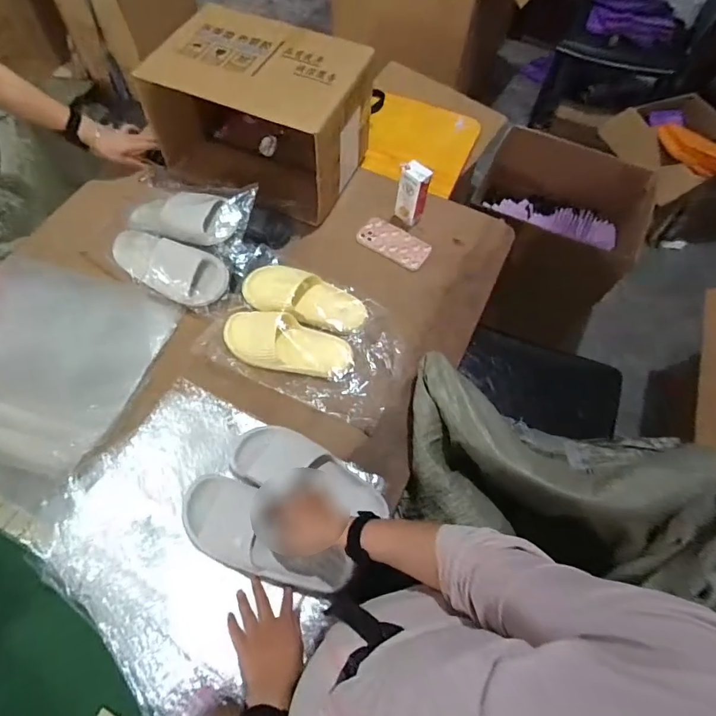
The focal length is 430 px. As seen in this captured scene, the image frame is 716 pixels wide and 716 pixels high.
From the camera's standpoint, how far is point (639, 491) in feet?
2.408

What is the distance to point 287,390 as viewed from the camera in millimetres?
787

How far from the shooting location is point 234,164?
1.047 meters

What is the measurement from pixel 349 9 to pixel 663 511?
2012mm

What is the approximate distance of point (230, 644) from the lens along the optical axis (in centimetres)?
61.0

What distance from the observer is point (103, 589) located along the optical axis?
620mm

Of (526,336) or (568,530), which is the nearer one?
(568,530)

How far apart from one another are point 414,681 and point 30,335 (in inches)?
37.11

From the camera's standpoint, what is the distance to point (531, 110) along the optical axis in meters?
1.767

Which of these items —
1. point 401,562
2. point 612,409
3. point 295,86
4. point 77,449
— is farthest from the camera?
point 612,409

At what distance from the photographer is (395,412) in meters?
0.786

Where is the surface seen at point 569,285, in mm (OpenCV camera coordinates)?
(608, -209, 1245)

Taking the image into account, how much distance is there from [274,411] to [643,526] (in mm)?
692

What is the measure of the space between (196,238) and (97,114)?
4.109 feet

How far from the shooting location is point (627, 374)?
1572 millimetres

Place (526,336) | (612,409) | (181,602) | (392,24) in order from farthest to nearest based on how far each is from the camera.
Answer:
(392,24), (526,336), (612,409), (181,602)

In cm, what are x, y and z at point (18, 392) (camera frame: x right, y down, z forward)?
(-66.8, 6.8, 85.2)

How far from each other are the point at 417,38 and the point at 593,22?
624mm

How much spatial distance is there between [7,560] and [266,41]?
3.301 ft

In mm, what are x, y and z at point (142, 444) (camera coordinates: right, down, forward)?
(-362, 146, 729)

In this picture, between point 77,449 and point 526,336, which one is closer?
point 77,449

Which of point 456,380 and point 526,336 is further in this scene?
point 526,336

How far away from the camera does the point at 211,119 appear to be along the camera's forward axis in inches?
40.20
